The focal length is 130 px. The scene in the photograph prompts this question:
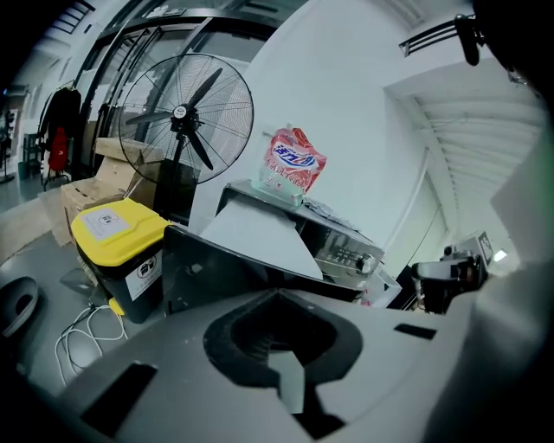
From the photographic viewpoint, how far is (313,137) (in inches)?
36.47

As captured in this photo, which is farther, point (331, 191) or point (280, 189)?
point (331, 191)

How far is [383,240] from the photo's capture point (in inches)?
57.56

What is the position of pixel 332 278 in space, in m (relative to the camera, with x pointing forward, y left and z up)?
(0.379, -0.178, -0.176)

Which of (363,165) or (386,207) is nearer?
(363,165)

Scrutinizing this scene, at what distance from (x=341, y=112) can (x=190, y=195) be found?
5.543 feet

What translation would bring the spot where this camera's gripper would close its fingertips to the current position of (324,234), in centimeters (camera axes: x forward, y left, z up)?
(21.3, -11.4, 2.5)

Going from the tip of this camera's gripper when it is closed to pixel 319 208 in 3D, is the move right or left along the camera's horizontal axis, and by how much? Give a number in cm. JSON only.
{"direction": "right", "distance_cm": 17.3}

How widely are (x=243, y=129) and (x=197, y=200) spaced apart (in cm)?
64.9

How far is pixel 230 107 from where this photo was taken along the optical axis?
1.999 feet

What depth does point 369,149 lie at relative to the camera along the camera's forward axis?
3.313ft

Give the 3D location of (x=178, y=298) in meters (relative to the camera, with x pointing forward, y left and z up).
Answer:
(0.109, 0.105, -0.082)

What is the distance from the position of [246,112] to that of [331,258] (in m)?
0.86

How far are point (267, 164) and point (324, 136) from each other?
0.87 meters

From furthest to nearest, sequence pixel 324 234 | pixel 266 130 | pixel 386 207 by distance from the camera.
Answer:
1. pixel 386 207
2. pixel 266 130
3. pixel 324 234

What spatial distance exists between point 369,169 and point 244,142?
117.7 centimetres

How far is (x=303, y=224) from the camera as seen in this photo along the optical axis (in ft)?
1.01

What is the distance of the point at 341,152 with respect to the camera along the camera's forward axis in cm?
99.8

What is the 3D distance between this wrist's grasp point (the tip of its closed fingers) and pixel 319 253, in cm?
25.6

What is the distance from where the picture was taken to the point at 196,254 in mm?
103

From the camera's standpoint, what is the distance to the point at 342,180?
3.577 feet

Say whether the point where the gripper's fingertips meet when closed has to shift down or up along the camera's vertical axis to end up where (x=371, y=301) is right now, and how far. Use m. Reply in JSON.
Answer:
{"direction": "down", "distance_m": 0.754}

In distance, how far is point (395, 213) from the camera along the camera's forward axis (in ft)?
4.40

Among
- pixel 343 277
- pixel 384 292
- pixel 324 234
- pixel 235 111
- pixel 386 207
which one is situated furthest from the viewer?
pixel 386 207

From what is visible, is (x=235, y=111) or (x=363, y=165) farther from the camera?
(x=363, y=165)

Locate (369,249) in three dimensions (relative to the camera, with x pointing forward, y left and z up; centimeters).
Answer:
(38.0, -31.0, -8.9)

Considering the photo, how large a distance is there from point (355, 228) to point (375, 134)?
1.16 metres
